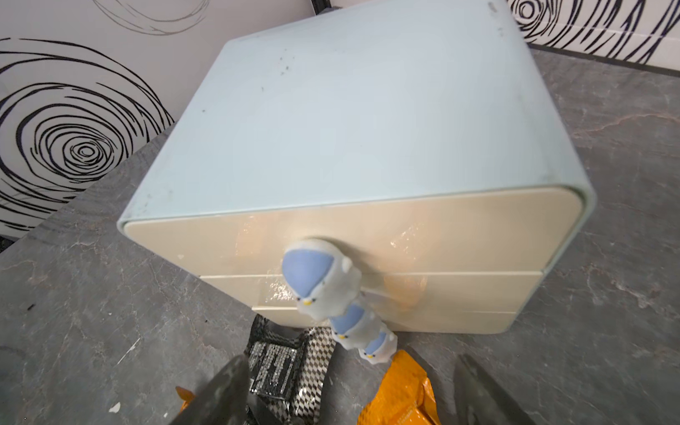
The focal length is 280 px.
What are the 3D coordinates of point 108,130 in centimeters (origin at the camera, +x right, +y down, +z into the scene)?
(-41.4, -13.8, 51.6)

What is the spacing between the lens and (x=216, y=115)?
0.453ft

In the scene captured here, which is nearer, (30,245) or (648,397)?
(648,397)

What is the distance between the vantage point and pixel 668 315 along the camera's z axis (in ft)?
0.567

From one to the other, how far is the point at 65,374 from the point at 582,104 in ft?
1.902

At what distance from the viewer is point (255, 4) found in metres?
0.560

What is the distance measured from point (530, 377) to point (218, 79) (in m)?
0.257

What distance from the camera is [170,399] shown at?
248mm

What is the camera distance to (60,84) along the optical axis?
17.83 inches

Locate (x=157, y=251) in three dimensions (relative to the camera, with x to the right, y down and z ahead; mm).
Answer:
(-84, 17, 133)

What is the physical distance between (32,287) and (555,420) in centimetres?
57.3

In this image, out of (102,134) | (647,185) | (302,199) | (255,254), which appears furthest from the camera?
(102,134)

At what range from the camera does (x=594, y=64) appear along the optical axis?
29.4 centimetres

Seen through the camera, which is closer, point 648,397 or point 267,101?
point 267,101

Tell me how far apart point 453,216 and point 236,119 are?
0.339 ft

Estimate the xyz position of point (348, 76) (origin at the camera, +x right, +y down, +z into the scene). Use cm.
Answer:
(0.4, -5.6, 12.1)

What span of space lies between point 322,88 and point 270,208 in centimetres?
5.9

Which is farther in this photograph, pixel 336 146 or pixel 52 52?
pixel 52 52

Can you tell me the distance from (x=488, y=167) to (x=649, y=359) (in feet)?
0.648

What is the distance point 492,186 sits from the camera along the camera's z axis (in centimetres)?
7.4

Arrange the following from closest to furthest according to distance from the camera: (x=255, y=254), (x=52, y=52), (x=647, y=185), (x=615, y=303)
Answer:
(x=255, y=254) < (x=615, y=303) < (x=647, y=185) < (x=52, y=52)

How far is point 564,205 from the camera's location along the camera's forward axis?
7.4 cm

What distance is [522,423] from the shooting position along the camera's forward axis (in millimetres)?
64
